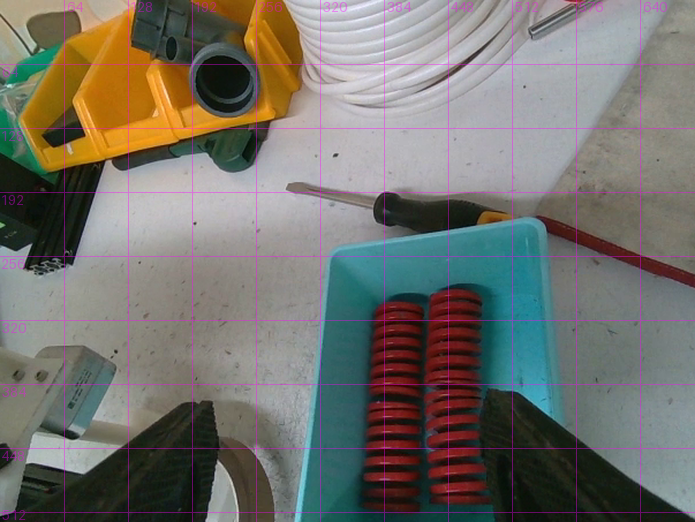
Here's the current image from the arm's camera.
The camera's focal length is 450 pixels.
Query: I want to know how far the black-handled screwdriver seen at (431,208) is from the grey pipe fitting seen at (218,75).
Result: 0.226 metres
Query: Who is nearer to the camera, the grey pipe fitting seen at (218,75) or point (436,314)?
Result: point (436,314)
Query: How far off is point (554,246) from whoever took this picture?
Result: 0.264 metres
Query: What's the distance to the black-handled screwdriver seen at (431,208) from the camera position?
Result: 0.284 metres
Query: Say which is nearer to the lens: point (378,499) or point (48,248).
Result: point (378,499)
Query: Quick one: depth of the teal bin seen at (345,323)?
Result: 0.240 metres
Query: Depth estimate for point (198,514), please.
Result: 0.085 metres
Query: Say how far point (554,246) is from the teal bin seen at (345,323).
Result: 0.132 metres
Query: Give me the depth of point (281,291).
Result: 0.339 metres
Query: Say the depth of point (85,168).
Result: 0.528 metres
